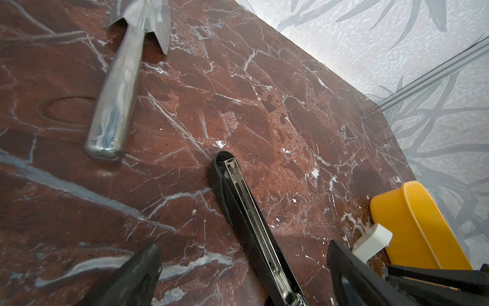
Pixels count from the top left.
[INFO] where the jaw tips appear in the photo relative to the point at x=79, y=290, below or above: Above.
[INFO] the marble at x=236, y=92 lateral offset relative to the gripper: Left 0.7 centimetres.
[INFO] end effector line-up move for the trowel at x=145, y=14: Left 10.7 centimetres, then up 13.0 centimetres.
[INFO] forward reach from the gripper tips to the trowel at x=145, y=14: 17.5 centimetres.
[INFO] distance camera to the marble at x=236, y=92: 26.2 centimetres.
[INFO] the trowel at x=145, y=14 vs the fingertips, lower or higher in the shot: Higher.
